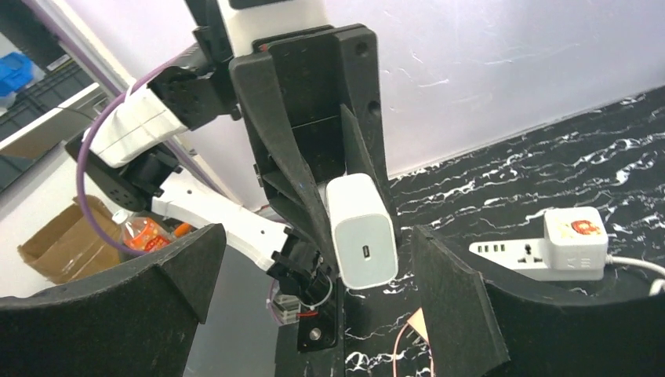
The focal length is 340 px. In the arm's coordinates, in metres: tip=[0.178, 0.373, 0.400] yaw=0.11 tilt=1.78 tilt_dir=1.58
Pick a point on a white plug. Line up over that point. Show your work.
White plug: at (361, 221)
Going straight down, the gripper lands at: (331, 256)
Gap right in the picture ≈ 0.019 m
Gap up in the picture ≈ 0.002 m
Picture right, in the arm's axes = (cos(yaw), sin(yaw)) = (cos(0.11), sin(0.11)) = (0.994, 0.110)
Picture up, in the arm's axes = (-sin(yaw), cos(yaw)) = (-0.110, 0.994)
Move = gap right × picture right + gap up × picture up = 0.019 × (0.994, 0.110) + 0.002 × (-0.110, 0.994) = (0.019, 0.004) m
Goal = tip + move = (0.178, 0.373) + (0.019, 0.004) = (0.197, 0.377) m
Distance to move = √(0.019² + 0.004²) = 0.019 m
Already lined up (within 0.02 m)? 0.019 < 0.02, so yes
